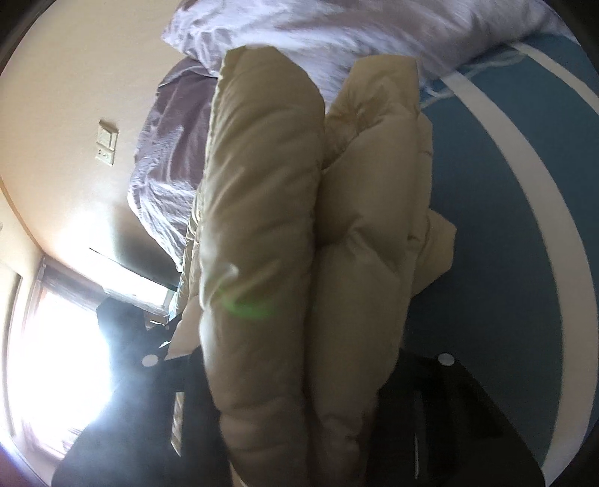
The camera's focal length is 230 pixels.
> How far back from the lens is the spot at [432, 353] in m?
0.112 m
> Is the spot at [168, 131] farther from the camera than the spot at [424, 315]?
yes
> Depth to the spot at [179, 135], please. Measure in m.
0.354 m
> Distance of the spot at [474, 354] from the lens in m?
0.091 m
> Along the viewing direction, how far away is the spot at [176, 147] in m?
0.366 m
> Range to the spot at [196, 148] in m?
0.361 m
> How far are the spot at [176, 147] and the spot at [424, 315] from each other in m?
0.457 m
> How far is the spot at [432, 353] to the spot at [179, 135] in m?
0.473 m
